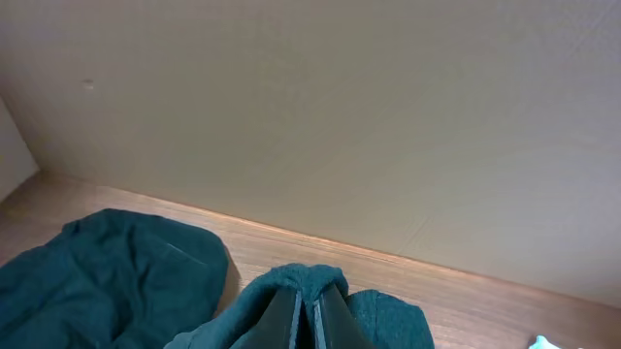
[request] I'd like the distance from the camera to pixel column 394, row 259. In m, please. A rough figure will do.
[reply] Approximately 0.71 m.
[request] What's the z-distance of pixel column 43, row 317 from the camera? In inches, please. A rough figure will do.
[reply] Approximately 16 in.
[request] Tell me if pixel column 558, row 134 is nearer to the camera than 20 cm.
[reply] Nope.
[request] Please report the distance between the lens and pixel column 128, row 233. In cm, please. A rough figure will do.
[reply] Approximately 53 cm.
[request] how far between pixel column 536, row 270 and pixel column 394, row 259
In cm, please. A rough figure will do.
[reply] Approximately 30 cm.
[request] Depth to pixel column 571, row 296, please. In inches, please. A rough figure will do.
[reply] Approximately 28 in.
